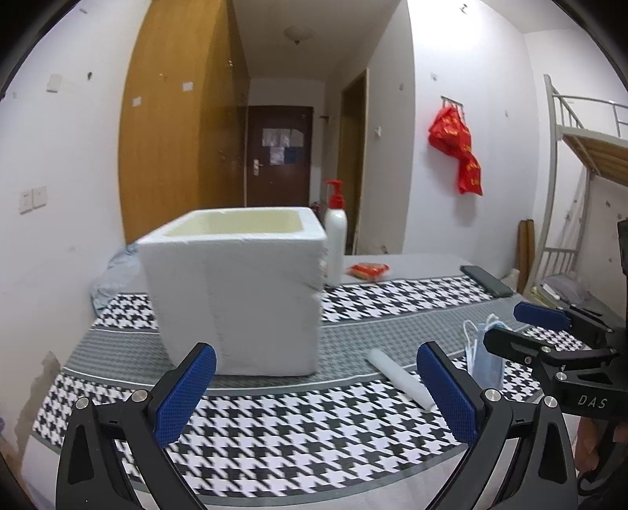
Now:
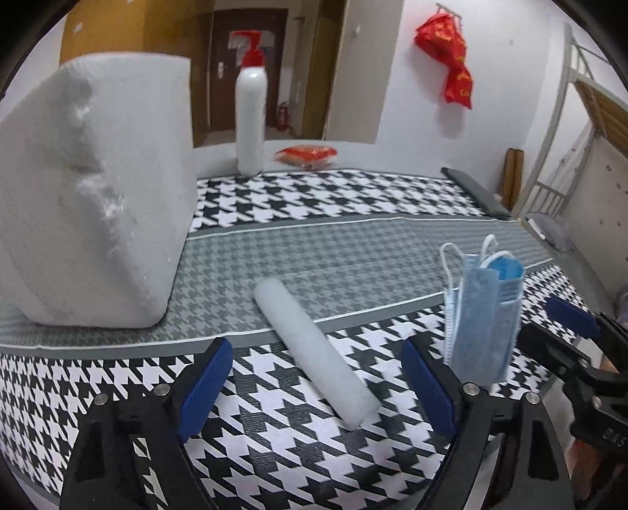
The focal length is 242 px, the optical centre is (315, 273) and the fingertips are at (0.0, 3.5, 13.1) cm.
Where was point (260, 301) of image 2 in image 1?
[371, 360]
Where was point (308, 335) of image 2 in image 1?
[400, 372]
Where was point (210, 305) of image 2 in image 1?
[342, 363]
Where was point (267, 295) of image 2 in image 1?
[375, 357]
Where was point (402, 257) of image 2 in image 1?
[439, 334]
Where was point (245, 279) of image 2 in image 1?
[357, 350]
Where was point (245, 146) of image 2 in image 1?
[333, 266]
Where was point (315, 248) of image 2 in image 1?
[391, 333]
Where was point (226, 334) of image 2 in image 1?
[356, 376]
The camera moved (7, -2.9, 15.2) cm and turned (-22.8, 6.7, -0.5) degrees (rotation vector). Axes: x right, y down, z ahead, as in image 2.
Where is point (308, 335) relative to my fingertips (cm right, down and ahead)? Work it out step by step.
In image 1: (400, 372)
Lens distortion: too large to triangulate
Depth by eye ≈ 13.9 cm
Right of the camera = (x − centre x) × depth ÷ focal length = (308 − 315) × 13.9 ÷ 242 = -0.4 cm
Down from the camera = (y − centre y) × depth ÷ focal length = (335 − 273) × 13.9 ÷ 242 = 3.6 cm
From the fingertips = (right, down, depth) − fingertips = (-0.4, 3.6, 13.9) − (0.0, 3.5, 13.1) = (-0.4, 0.1, 0.8) cm
Between the fingers? maybe
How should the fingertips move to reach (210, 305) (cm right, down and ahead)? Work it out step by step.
In image 1: (342, 363)
Lens distortion: too large to triangulate
Depth by eye ≈ 15.5 cm
Right of the camera ≈ -7.2 cm
Down from the camera ≈ 2.2 cm
From the fingertips = (right, down, depth) − fingertips = (-7.2, 2.2, 15.5) − (0.0, 3.5, 13.1) = (-7.2, -1.3, 2.4) cm
Between the fingers? no
